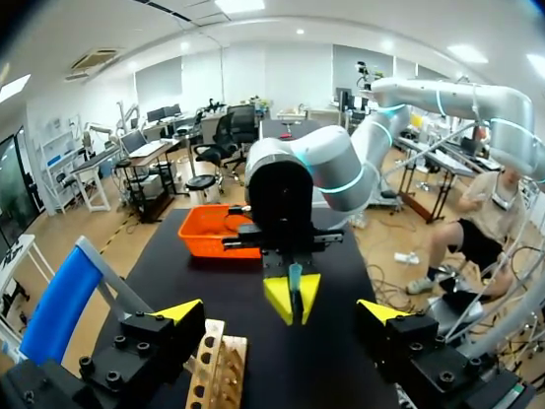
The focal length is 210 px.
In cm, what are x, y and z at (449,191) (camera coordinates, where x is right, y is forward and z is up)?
(300.3, 262.2, 32.1)

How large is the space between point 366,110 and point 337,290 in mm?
4959

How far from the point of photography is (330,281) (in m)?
0.486

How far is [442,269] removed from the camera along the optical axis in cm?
132.4

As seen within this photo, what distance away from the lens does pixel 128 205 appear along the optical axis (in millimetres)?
2424

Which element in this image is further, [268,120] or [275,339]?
[268,120]

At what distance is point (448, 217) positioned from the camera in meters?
1.984

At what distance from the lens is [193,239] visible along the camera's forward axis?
52.1 cm

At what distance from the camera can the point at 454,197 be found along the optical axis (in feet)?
8.062

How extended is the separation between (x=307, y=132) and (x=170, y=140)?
1.521 meters

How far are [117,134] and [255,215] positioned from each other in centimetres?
276.7

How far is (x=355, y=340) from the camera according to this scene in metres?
0.341

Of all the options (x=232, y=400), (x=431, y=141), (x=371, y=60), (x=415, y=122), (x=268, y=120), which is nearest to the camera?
(x=232, y=400)

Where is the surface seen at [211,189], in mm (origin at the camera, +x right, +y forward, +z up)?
(-736, 2458, 187)

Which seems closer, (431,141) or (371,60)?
(431,141)

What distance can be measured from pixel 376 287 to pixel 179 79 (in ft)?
19.216

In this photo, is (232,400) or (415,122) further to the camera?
(415,122)

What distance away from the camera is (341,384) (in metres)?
0.261

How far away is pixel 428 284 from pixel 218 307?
1.484 meters

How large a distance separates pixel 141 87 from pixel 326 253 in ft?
20.981

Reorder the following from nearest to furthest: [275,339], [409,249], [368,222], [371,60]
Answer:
[275,339] < [409,249] < [368,222] < [371,60]

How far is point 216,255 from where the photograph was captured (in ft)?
1.842

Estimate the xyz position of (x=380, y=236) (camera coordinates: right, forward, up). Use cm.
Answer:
(100.8, 174.9, -27.5)
